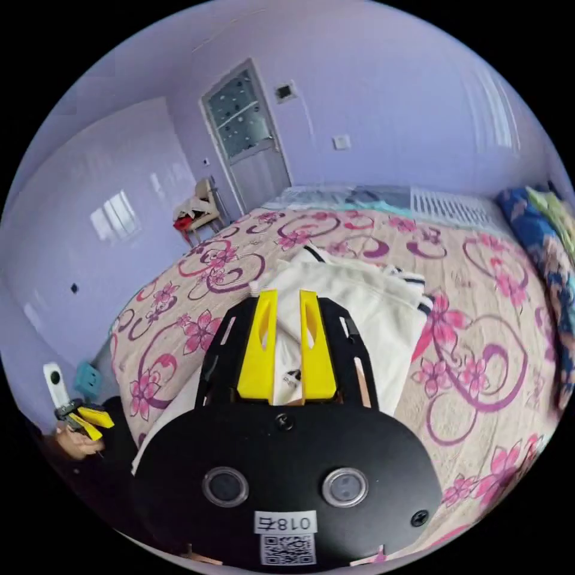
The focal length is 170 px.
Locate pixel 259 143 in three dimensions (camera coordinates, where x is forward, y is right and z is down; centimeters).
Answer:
(124.7, -29.4, -144.8)

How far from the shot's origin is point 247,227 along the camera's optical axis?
2.750 ft

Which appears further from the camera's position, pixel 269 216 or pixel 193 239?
pixel 193 239

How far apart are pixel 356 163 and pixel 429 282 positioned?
1.149m

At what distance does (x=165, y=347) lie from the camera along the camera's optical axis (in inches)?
14.63

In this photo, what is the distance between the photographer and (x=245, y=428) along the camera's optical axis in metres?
0.043

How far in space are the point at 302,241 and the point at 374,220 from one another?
11.48 inches

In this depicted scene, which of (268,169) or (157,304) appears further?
(268,169)

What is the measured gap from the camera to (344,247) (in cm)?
48.0

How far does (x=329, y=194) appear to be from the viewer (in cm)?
97.1

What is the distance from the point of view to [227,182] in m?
1.767

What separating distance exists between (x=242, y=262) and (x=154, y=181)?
2.533 m

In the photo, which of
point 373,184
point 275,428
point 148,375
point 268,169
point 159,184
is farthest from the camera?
point 159,184

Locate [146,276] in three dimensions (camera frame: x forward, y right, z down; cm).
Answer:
(193.4, -206.6, -25.2)

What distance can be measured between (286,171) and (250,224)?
0.921m

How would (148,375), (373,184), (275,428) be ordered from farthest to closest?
1. (373,184)
2. (148,375)
3. (275,428)

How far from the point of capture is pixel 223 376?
0.212 ft

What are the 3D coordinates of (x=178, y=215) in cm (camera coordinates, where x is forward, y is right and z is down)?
(191.3, -154.7, -108.5)

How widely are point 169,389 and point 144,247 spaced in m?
2.511

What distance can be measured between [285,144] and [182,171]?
6.016ft

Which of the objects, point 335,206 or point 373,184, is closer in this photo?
point 335,206

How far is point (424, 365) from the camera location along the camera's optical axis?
0.205 meters

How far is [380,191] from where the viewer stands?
0.845m
